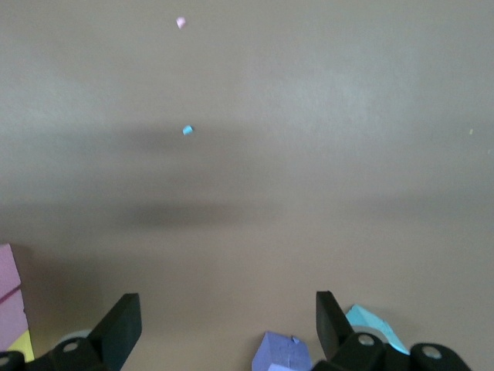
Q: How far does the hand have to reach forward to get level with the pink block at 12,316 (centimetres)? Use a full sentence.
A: The along-axis distance from the fingertips to the pink block at 12,316 works out to 21.8 cm.
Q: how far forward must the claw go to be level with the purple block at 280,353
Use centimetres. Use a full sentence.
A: The along-axis distance from the fingertips to the purple block at 280,353 works out to 20.7 cm.
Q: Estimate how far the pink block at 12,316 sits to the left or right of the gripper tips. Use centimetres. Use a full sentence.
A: Taken left-right from the claw, the pink block at 12,316 is located 30.0 cm left.
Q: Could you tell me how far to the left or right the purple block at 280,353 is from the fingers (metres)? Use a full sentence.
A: The lateral move that lines the hand up with the purple block at 280,353 is 0.055 m right.
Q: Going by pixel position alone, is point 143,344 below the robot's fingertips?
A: Yes.
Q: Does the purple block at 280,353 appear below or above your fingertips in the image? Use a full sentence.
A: In the image, the purple block at 280,353 is below the fingertips.
